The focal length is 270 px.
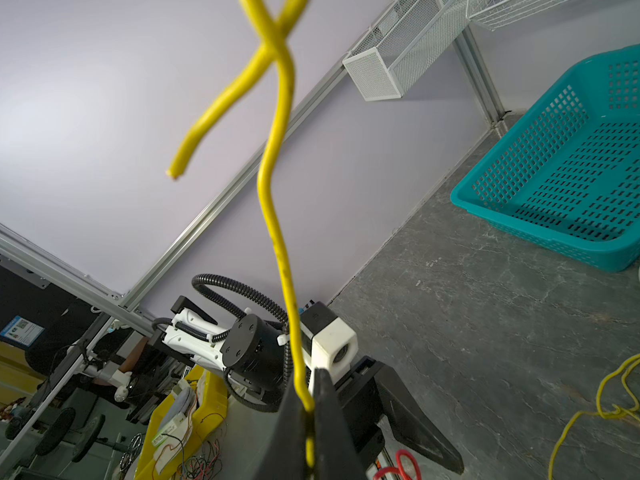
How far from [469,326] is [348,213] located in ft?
1.23

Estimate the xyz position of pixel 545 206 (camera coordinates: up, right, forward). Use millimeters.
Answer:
(57, 406, 502)

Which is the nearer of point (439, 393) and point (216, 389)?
point (216, 389)

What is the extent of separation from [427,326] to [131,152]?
684mm

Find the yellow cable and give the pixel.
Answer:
[277,232]

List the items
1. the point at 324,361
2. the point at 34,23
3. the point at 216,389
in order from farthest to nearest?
1. the point at 34,23
2. the point at 324,361
3. the point at 216,389

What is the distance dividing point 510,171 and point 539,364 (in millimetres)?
328

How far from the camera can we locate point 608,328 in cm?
35.8

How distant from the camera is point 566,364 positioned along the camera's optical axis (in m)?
0.36

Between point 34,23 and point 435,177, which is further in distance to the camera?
point 435,177

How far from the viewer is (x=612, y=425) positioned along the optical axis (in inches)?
12.27

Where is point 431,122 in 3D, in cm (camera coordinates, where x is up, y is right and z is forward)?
(29.8, 29.7, 72.9)

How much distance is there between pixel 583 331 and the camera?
0.37 metres

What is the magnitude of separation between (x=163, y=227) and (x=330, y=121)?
0.46 metres

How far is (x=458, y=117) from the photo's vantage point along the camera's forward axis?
0.75 meters

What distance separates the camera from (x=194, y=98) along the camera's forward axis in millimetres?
549

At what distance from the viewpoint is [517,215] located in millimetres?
531

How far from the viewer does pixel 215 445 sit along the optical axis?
27.75 inches
